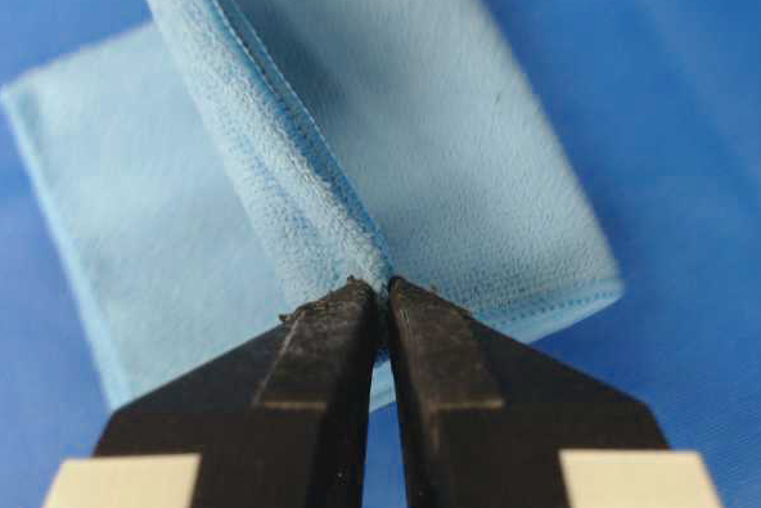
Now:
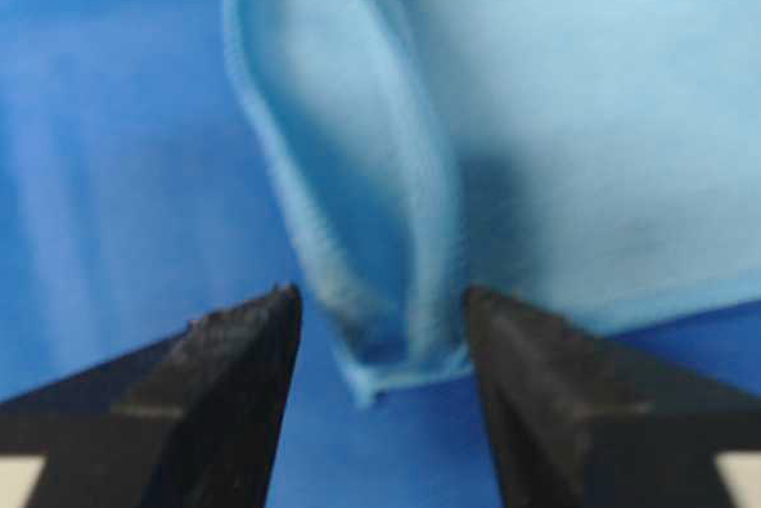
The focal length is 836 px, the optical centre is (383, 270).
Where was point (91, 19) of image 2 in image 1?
out of view
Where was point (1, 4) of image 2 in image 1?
out of view
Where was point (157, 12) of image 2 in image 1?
out of view
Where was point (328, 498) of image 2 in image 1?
out of view
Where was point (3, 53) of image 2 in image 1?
out of view
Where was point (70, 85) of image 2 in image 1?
out of view
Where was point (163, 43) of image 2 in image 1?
out of view
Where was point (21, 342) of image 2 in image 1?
out of view
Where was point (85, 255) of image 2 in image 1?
out of view
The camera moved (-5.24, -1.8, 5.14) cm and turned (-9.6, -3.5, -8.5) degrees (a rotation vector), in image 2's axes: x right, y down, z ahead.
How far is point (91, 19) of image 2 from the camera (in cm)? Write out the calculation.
Match in image 1: out of view, so can't triangulate
Depth by eye ≈ 21.5 cm
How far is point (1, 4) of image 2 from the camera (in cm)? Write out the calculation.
Match in image 1: out of view, so can't triangulate
Depth by eye ≈ 21.8 cm
